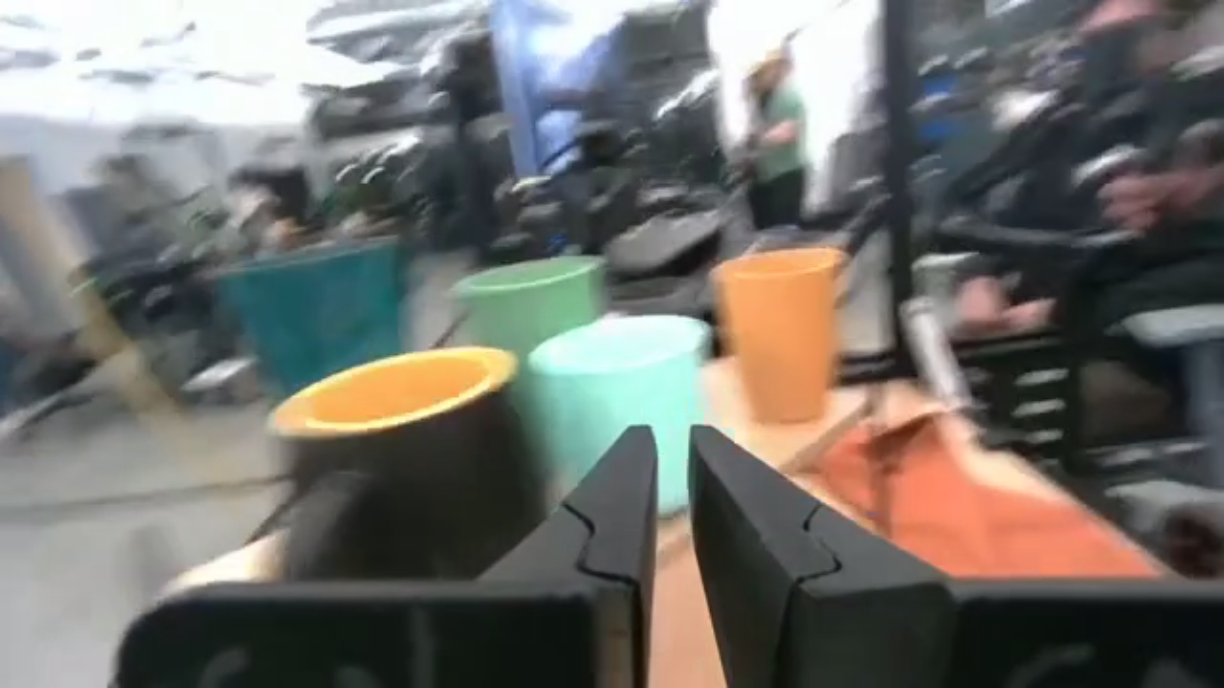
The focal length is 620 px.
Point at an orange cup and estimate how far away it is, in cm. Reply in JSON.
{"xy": [779, 283], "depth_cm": 37.9}
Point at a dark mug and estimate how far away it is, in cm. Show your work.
Position in the image: (417, 478)
Edges: (294, 478), (530, 456)
Size in the image = √((530 − 294)² + (478 − 456)²) = 237 px
Physical size ≈ 8.3 cm
Distance from the camera = focal length × physical size / size in the image = 620 × 8.3 / 237 = 21.7 cm
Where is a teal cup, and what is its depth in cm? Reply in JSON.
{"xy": [614, 369], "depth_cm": 28.8}
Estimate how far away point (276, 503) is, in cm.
262.6
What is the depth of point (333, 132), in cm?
502.5
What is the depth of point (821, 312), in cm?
39.3
